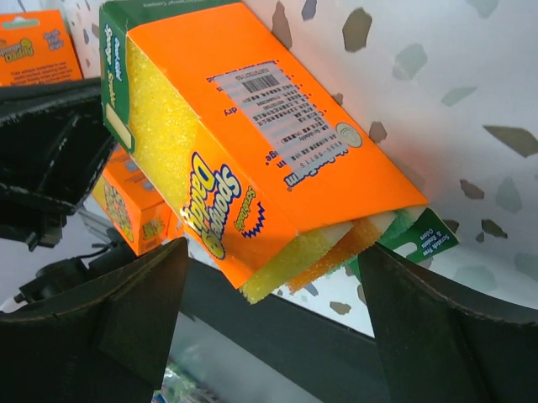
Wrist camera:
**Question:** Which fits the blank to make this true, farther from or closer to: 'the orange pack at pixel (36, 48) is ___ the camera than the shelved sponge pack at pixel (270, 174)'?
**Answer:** Farther from.

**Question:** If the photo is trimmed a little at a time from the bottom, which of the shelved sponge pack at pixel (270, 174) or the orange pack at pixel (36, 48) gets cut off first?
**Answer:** The shelved sponge pack.

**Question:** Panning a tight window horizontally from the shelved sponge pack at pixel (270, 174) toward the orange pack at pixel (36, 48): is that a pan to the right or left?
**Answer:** Left.

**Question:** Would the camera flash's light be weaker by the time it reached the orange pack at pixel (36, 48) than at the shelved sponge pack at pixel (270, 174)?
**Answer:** Yes.

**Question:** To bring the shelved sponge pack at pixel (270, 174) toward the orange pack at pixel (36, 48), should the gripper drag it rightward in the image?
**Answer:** No.

